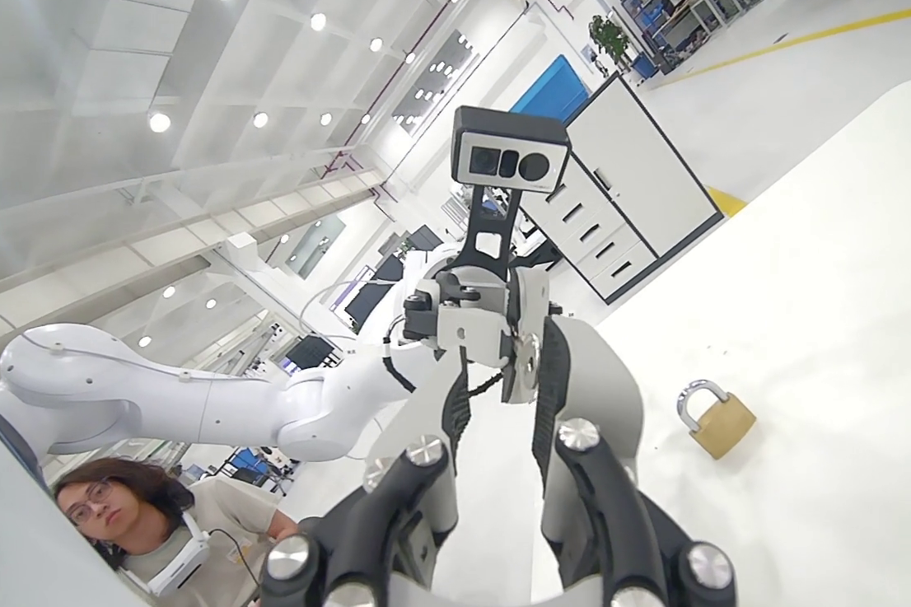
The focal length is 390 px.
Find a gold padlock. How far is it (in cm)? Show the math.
Location: (724, 425)
Edge pixels: (691, 435), (732, 394)
Size in the image = sqrt((732 - 691)**2 + (435 - 394)**2) = 58 px
True size ~ 4.4 cm
Depth = focal length * true size / size in the image = 390 * 4.4 / 58 = 29.6 cm
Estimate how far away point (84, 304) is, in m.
3.35
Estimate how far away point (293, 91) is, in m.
4.80
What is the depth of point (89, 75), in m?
2.67
